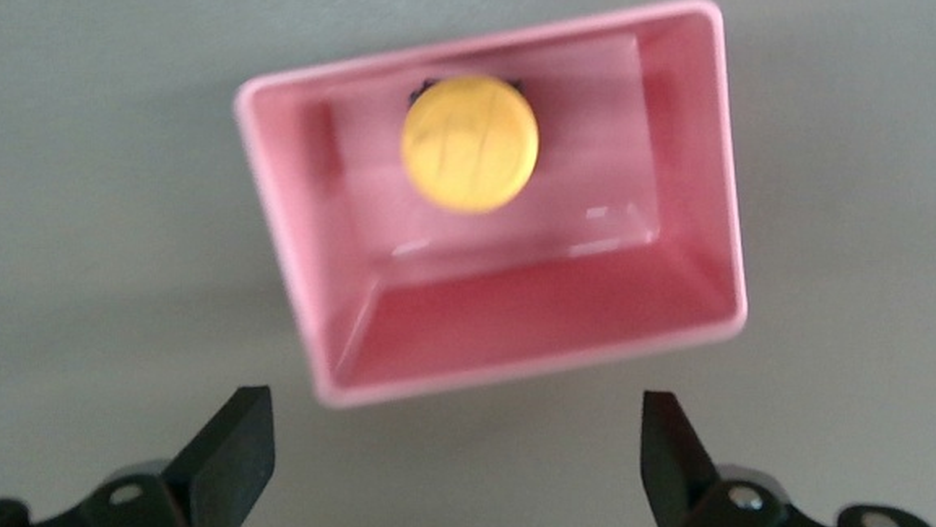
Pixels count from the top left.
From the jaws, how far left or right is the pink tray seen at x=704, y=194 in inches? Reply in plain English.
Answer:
Close to 3.2 inches to the right.
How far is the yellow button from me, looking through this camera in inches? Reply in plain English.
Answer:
Somewhere near 6.9 inches.
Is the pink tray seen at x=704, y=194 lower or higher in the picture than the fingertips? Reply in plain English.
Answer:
In the picture, the pink tray seen at x=704, y=194 appears higher than the fingertips.
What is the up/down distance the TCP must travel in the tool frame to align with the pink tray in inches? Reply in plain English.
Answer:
The pink tray is 1.8 inches up.
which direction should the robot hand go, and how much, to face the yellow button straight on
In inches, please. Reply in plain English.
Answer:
Move 0.1 inches to the right and 2.6 inches up.
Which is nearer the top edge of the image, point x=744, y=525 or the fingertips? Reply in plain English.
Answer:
The fingertips are nearer the top of the image than point x=744, y=525.
